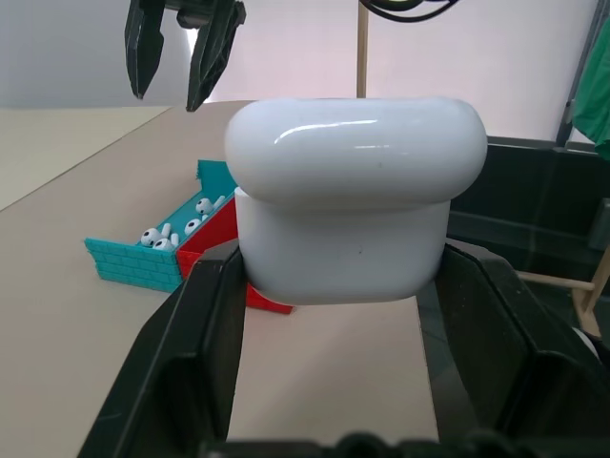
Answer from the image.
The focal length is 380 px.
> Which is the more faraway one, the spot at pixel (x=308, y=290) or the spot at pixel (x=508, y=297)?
the spot at pixel (x=308, y=290)
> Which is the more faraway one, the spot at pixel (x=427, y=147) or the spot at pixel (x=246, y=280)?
the spot at pixel (x=246, y=280)
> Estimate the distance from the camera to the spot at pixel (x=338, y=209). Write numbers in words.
eight centimetres
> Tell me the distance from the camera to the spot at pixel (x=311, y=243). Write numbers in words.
eight centimetres
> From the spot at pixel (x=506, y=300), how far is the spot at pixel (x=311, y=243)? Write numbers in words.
four centimetres
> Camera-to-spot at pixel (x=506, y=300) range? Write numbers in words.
seven centimetres
